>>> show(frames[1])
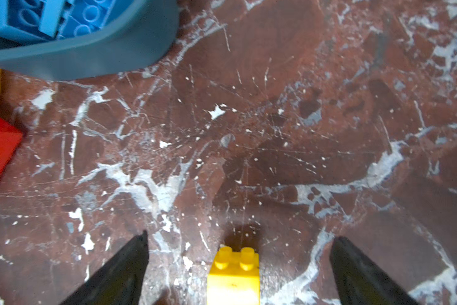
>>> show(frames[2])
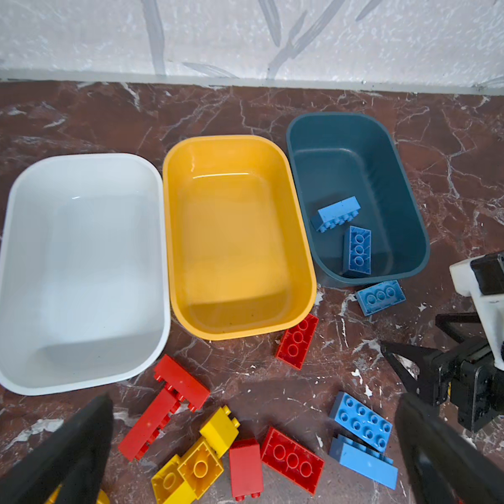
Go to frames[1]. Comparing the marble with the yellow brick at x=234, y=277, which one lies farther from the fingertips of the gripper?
marble
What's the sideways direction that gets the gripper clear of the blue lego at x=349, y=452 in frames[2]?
left
